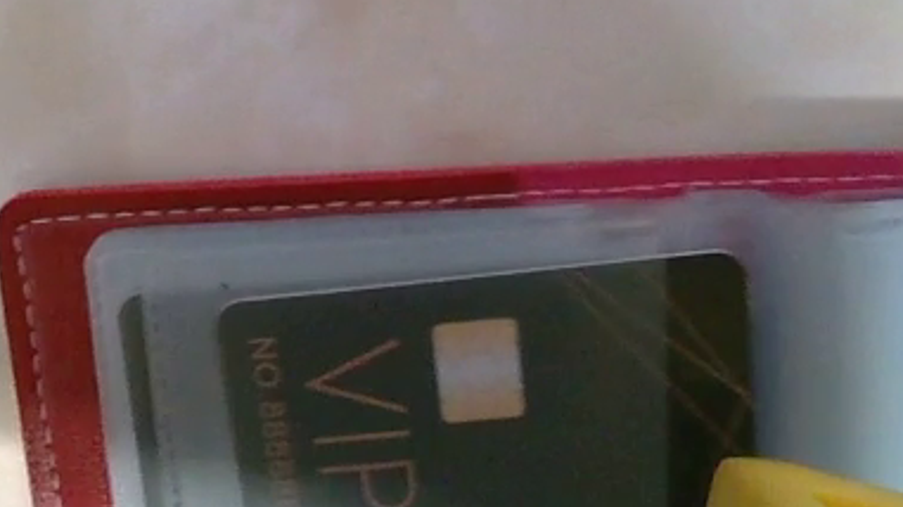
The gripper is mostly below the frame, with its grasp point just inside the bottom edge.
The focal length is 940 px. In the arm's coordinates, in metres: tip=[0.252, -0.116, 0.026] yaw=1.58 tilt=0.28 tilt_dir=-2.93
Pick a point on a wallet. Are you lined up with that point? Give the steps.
Wallet: at (378, 437)
Going straight down, the gripper lands at: (348, 471)
Offset right in the picture ~ 0.003 m
Offset up in the picture ~ 0.004 m
Picture right, in the arm's axes = (cos(yaw), sin(yaw)) = (cos(1.58), sin(1.58)) = (-0.009, 1.000)
Picture up, in the arm's axes = (-sin(yaw), cos(yaw)) = (-1.000, -0.009)
Move = offset right * picture right + offset up * picture up = 0.003 * (-0.009, 1.000) + 0.004 * (-1.000, -0.009) = (-0.004, 0.003) m
Target = tip + move = (0.252, -0.116) + (-0.004, 0.003) = (0.248, -0.113) m
Length of the move = sqrt((-0.004)**2 + 0.003**2) = 0.005 m
Lined up (within 0.02 m)? 0.005 < 0.02, so yes
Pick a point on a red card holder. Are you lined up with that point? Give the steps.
Red card holder: at (46, 228)
Going straight down, the gripper lands at: (348, 471)
Offset right in the picture ~ -0.036 m
Offset up in the picture ~ 0.023 m
Picture right, in the arm's axes = (cos(yaw), sin(yaw)) = (cos(1.58), sin(1.58)) = (-0.009, 1.000)
Picture up, in the arm's axes = (-sin(yaw), cos(yaw)) = (-1.000, -0.009)
Move = offset right * picture right + offset up * picture up = -0.036 * (-0.009, 1.000) + 0.023 * (-1.000, -0.009) = (-0.023, -0.036) m
Target = tip + move = (0.252, -0.116) + (-0.023, -0.036) = (0.229, -0.152) m
Length of the move = sqrt((-0.023)**2 + (-0.036)**2) = 0.043 m
Lined up (within 0.02 m)? 0.043 >= 0.02, so no
